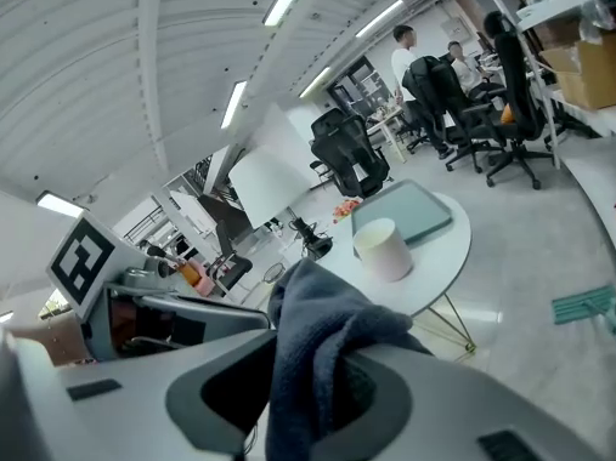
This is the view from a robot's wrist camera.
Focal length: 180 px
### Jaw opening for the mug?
76 millimeters.

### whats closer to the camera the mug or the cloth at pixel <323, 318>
The cloth.

